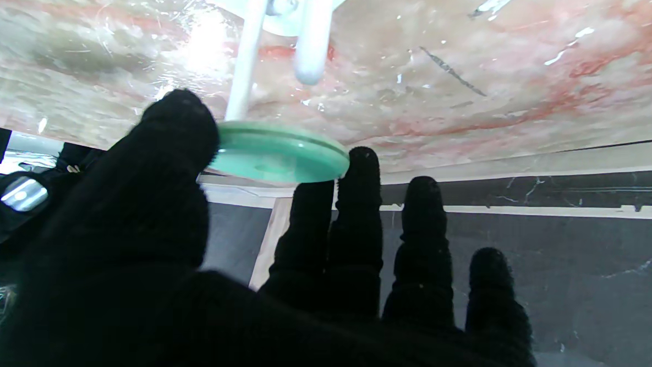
pixel [579, 18] camera distance (millimetres)	193
pixel [193, 123] camera distance (millimetres)	83
pixel [599, 56] camera distance (millimetres)	227
